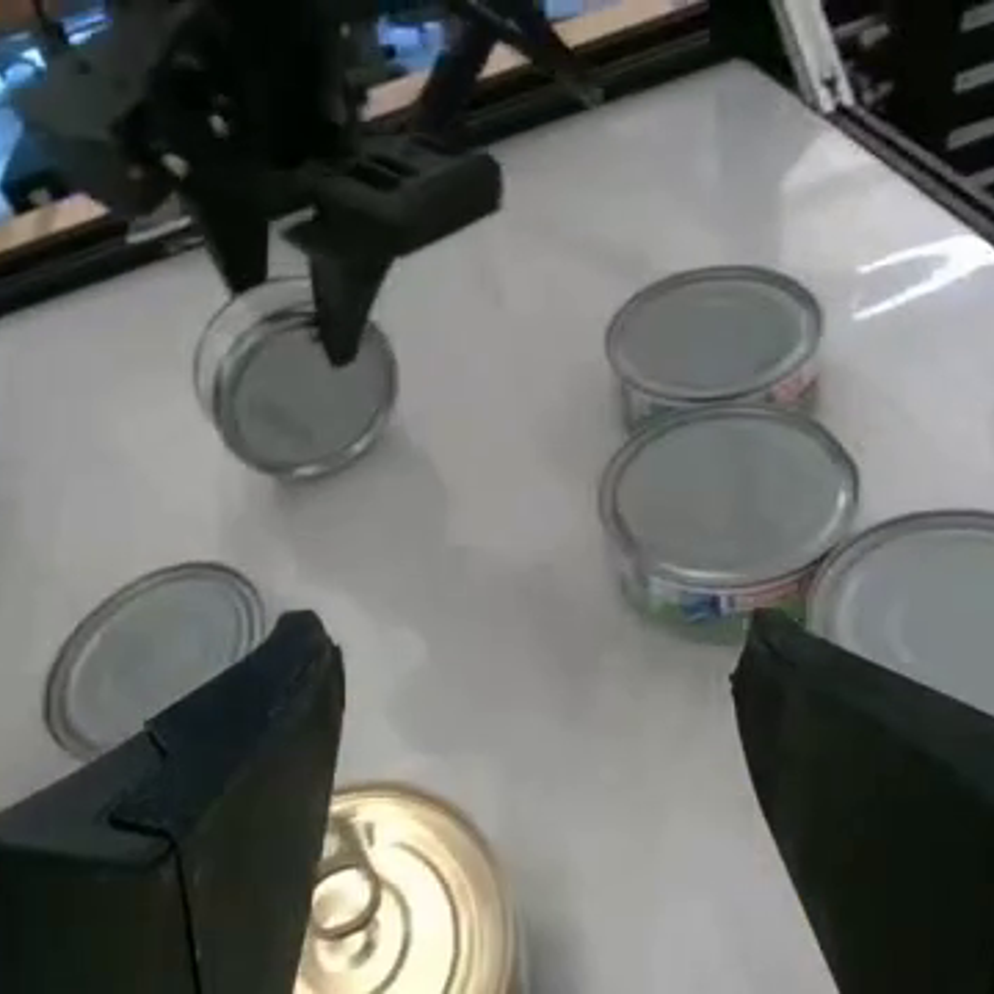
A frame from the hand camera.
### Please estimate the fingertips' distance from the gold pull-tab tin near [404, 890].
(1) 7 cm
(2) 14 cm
2

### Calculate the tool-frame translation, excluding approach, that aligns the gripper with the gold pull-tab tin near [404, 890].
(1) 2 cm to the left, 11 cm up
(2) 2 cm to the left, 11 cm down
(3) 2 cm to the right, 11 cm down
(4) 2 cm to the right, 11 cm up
2

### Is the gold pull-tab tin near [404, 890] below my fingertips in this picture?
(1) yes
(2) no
1

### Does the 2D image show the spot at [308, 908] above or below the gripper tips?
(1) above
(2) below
2

